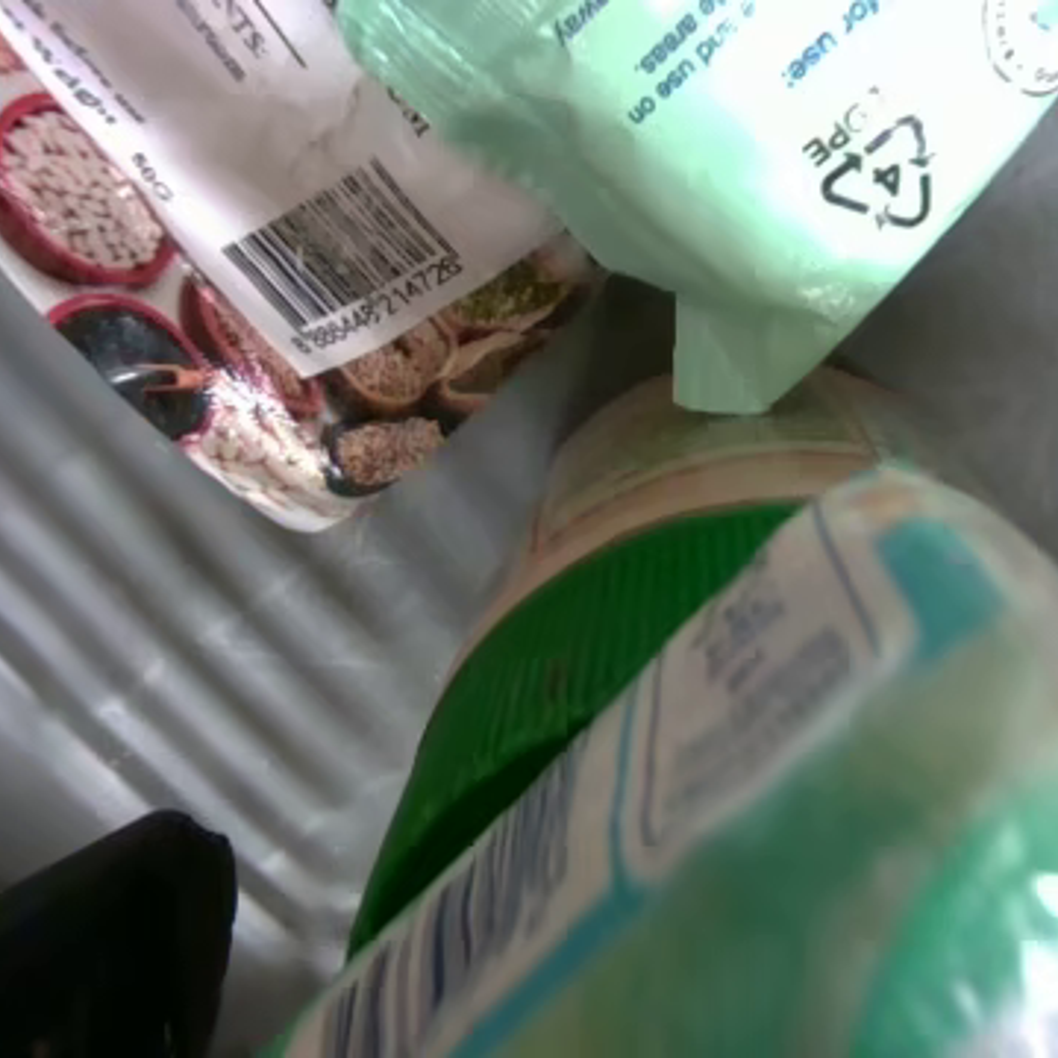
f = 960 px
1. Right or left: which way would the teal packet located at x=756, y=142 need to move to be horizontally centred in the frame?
left
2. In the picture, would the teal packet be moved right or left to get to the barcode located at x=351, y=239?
left
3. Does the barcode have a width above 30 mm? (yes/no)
no
